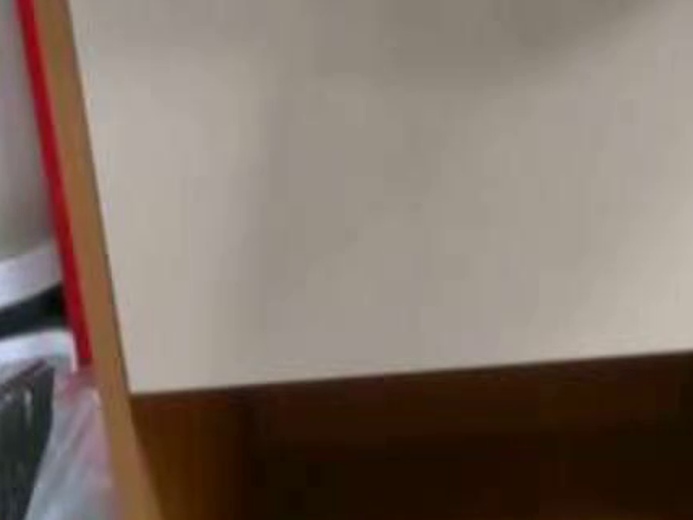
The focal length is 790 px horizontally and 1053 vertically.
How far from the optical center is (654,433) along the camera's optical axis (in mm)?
645

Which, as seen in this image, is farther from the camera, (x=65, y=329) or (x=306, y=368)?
(x=65, y=329)

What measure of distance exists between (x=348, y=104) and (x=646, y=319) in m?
0.135

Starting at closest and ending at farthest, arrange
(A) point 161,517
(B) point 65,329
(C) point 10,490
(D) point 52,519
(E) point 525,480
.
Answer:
1. (C) point 10,490
2. (A) point 161,517
3. (D) point 52,519
4. (E) point 525,480
5. (B) point 65,329

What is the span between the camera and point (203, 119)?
0.291m

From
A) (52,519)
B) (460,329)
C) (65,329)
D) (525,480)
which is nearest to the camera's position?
(460,329)

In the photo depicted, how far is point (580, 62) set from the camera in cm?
28.7

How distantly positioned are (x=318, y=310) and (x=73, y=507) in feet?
0.644

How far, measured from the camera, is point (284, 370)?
0.322m

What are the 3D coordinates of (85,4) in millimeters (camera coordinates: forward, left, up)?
(279, 91, 66)

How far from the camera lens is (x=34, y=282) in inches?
36.57

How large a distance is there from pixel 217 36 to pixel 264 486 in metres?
0.386

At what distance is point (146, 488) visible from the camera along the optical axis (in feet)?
1.120

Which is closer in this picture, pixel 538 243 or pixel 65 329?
pixel 538 243

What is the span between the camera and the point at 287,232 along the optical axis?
0.304 m

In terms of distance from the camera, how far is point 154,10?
0.917 ft

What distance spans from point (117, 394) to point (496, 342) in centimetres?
15.6

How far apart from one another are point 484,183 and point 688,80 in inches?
2.94

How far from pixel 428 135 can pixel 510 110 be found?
3.0 cm

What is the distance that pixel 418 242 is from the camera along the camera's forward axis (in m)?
0.306

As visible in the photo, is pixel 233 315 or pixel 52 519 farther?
pixel 52 519

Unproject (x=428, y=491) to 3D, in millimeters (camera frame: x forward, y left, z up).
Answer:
(602, -63, -134)

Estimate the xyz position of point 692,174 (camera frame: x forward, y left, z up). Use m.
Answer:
(0.300, -0.127, 0.023)
